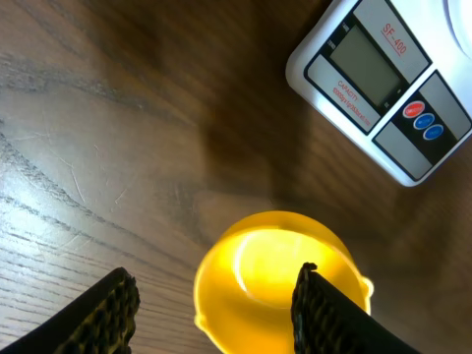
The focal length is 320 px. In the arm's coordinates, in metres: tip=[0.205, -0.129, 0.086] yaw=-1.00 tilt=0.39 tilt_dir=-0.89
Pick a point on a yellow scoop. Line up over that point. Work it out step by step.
Yellow scoop: pixel (251, 265)
Going straight down, the gripper lands at: (150, 171)
Gap right in the picture ~ 0.030 m
Gap up in the picture ~ -0.024 m
Picture right, in the arm's axes = (cos(yaw), sin(yaw)) = (cos(-1.00), sin(-1.00)) = (0.540, -0.841)
Picture up, in the arm's axes = (-sin(yaw), cos(yaw)) = (0.841, 0.540)
Move = gap right * picture right + gap up * picture up = 0.030 * (0.540, -0.841) + (-0.024) * (0.841, 0.540) = (-0.004, -0.038) m
Target = tip + move = (0.205, -0.129) + (-0.004, -0.038) = (0.201, -0.167) m
Length of the move = sqrt((-0.004)**2 + (-0.038)**2) = 0.038 m
Lined up to begin with (within 0.02 m)? 0.038 >= 0.02, so no
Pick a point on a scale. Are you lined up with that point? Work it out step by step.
Scale: pixel (383, 72)
Going straight down, the gripper lands at: (150, 171)
Gap right in the picture ~ 0.133 m
Gap up in the picture ~ 0.051 m
Picture right, in the arm's axes = (cos(yaw), sin(yaw)) = (cos(-1.00), sin(-1.00)) = (0.540, -0.841)
Picture up, in the arm's axes = (-sin(yaw), cos(yaw)) = (0.841, 0.540)
Move = gap right * picture right + gap up * picture up = 0.133 * (0.540, -0.841) + 0.051 * (0.841, 0.540) = (0.115, -0.084) m
Target = tip + move = (0.205, -0.129) + (0.115, -0.084) = (0.320, -0.213) m
Length of the move = sqrt(0.115**2 + (-0.084)**2) = 0.142 m
Lined up (within 0.02 m)? 0.142 >= 0.02, so no
